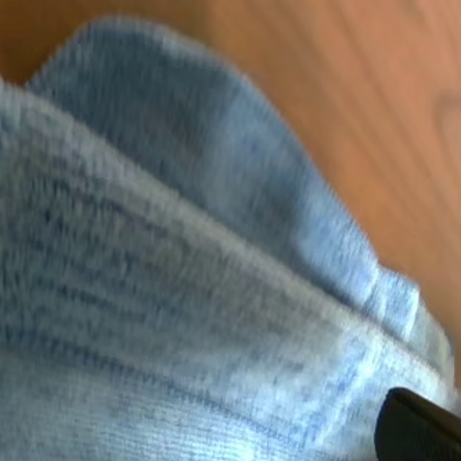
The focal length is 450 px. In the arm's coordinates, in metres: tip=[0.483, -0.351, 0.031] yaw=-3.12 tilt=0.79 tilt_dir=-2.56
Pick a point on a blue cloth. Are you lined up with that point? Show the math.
Blue cloth: at (112, 270)
Going straight down, the gripper lands at: (97, 376)
Offset right in the image ≈ 0.002 m
Offset up in the image ≈ 0.027 m
Image right, in the arm's axes = (cos(yaw), sin(yaw)) = (cos(-3.12), sin(-3.12)) = (-1.000, -0.022)
Image up, in the arm's axes = (-sin(yaw), cos(yaw)) = (0.022, -1.000)
Move = offset right × image right + offset up × image up = 0.002 × (-1.000, -0.022) + 0.027 × (0.022, -1.000) = (-0.001, -0.027) m
New position = tip + move = (0.483, -0.351) + (-0.001, -0.027) = (0.482, -0.378) m
Distance to move = √((-0.001)² + (-0.027)²) = 0.027 m
Lined up (within 0.02 m)? 0.027 ≥ 0.02, so no
